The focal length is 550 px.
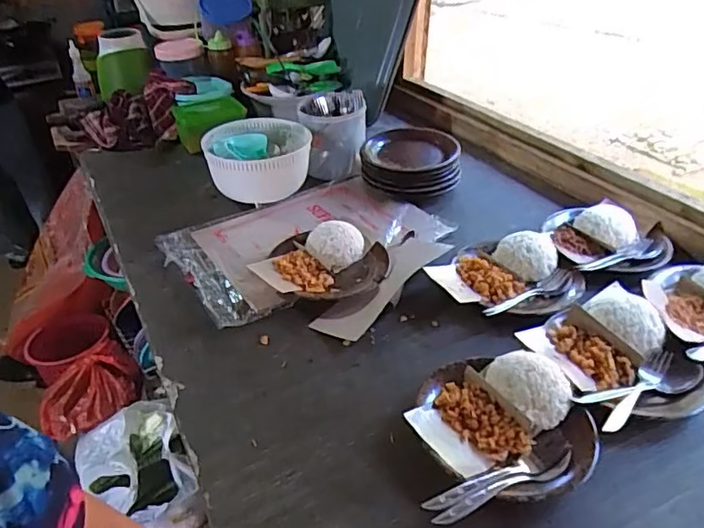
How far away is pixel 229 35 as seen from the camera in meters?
1.446

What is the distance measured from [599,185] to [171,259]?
0.773 metres

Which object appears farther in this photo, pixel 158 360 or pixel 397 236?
pixel 397 236

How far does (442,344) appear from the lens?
748 mm

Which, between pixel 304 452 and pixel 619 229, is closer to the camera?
pixel 304 452

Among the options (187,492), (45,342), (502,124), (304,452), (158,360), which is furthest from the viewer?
(45,342)

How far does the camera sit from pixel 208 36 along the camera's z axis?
1.462 metres

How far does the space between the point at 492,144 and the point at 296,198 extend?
474mm

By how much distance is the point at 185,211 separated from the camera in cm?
104.2

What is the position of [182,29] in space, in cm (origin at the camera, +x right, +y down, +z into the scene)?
(-45.4, -62.4, 145.0)

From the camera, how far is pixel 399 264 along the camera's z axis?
859 mm

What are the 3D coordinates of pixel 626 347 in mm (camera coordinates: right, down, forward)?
(334, 102, 694)

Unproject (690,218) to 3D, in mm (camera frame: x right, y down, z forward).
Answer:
(538, -73, 908)

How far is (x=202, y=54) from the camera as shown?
56.82 inches

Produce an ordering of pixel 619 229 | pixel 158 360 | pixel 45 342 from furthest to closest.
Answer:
1. pixel 45 342
2. pixel 619 229
3. pixel 158 360

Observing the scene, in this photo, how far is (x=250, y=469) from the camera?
59.7 centimetres

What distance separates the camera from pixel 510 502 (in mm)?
548

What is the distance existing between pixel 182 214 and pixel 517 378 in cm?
68.7

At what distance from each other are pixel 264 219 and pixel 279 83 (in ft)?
1.736

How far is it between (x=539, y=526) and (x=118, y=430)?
1.083 metres

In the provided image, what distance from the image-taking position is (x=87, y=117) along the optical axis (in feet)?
4.236

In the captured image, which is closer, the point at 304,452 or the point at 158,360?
the point at 304,452

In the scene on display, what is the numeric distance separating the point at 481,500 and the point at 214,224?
0.667 metres
